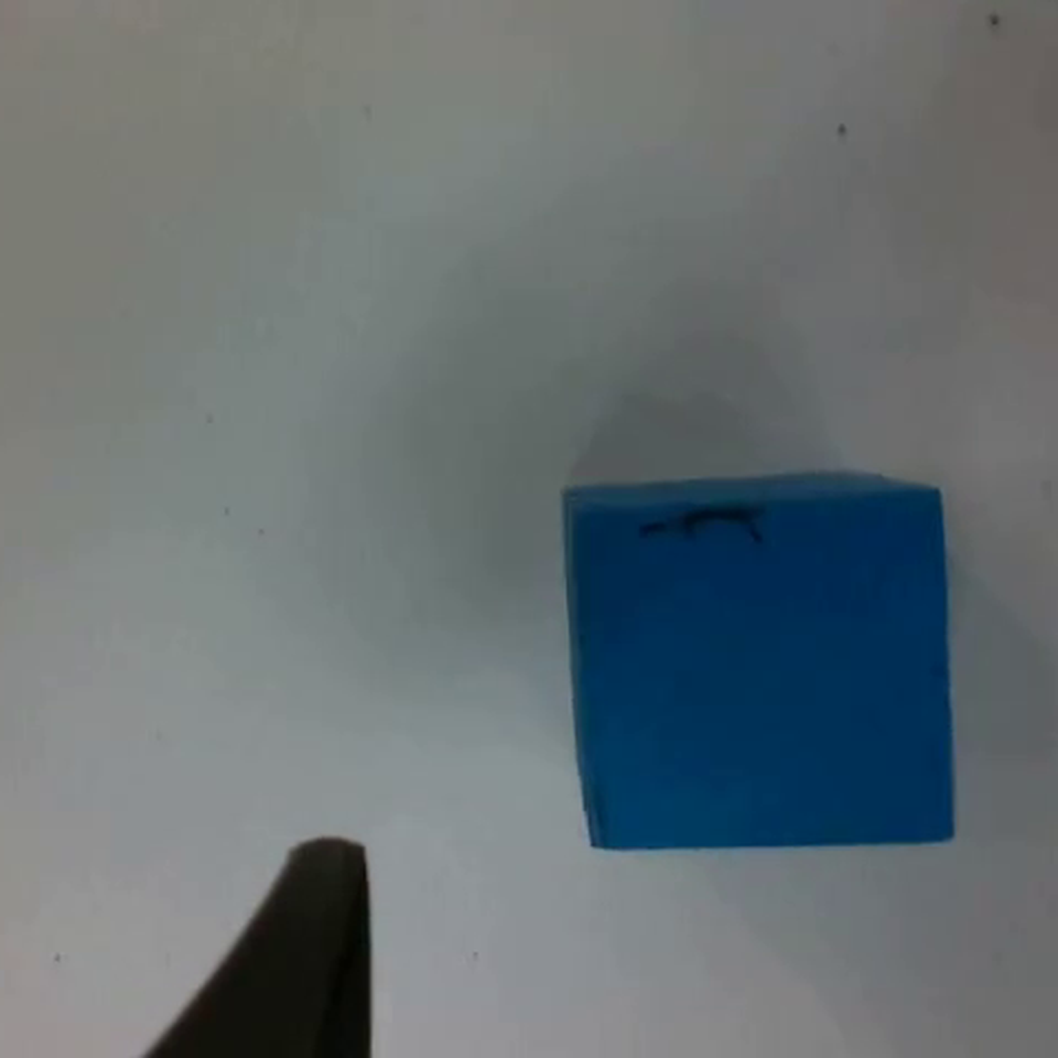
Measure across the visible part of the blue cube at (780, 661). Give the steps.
True size ≈ 5.1 cm
Edge pixels: (571, 670), (948, 655)
Size in the image = √((948 - 571)² + (670 - 655)²) = 377 px
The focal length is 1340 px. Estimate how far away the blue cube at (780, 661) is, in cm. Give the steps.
Distance from the camera = focal length × true size / size in the image = 1340 × 5.1 / 377 = 18.1 cm
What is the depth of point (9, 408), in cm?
23.9
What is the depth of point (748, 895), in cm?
23.9
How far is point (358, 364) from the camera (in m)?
0.234
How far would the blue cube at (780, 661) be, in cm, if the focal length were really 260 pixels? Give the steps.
Distance from the camera = focal length × true size / size in the image = 260 × 5.1 / 377 = 3.5 cm
